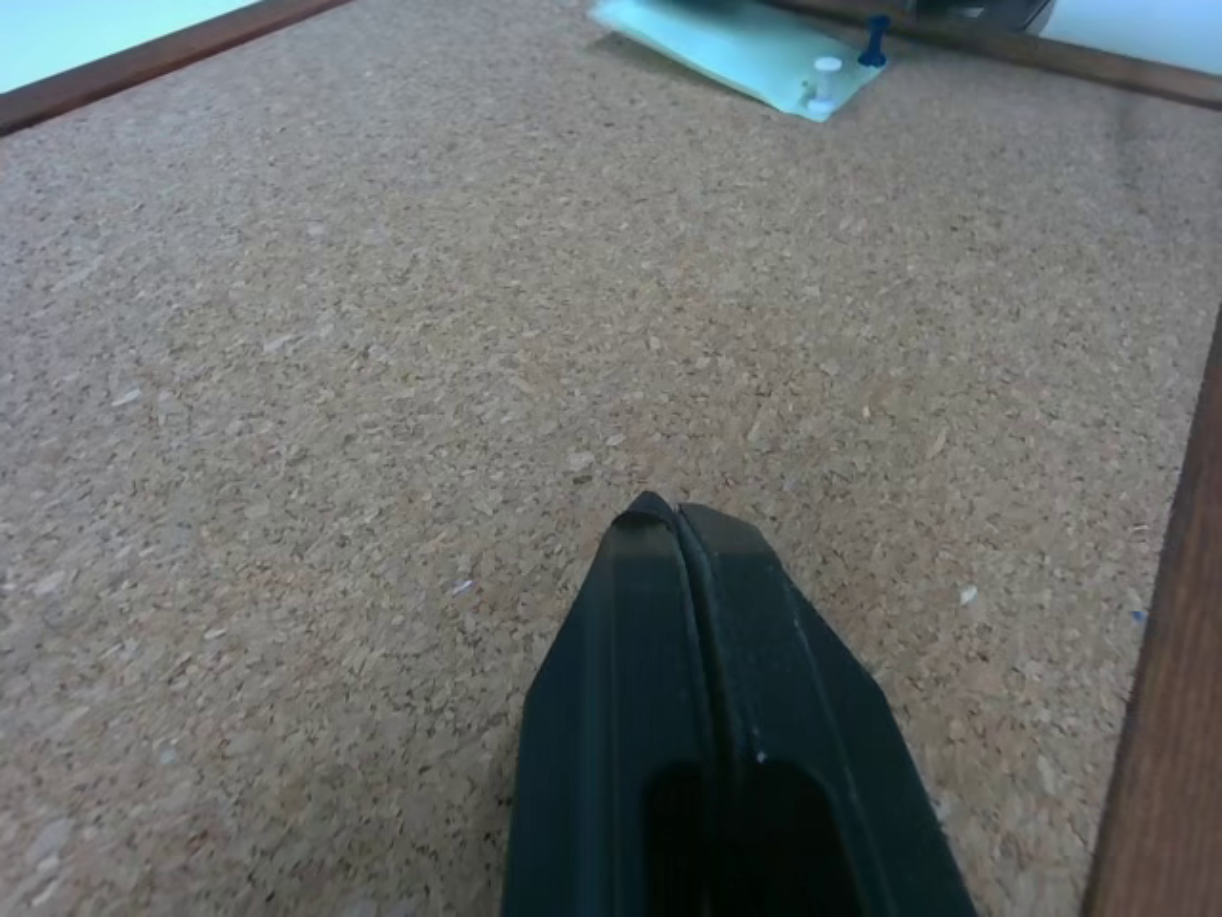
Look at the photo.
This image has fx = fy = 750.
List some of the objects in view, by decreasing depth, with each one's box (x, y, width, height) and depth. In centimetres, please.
1. light green paper: [592, 0, 288, 122], 21.3 cm
2. blue push pin: [857, 15, 33, 52], 21.3 cm
3. white push pin: [806, 55, 36, 60], 19.7 cm
4. cork board: [0, 0, 1222, 915], 13.2 cm

